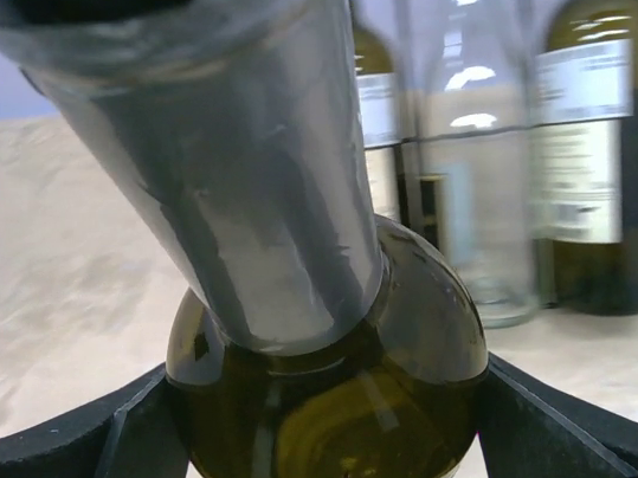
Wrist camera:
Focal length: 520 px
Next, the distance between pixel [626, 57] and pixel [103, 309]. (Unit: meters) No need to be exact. Roughly 0.46 meters
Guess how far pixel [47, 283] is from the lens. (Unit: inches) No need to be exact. Roughly 20 inches
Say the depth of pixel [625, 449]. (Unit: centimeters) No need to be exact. Roughly 7 centimeters
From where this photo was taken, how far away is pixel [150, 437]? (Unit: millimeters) Roughly 103 millimeters
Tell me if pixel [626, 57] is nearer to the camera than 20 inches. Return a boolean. True
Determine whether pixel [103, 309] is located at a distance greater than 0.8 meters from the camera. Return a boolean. False
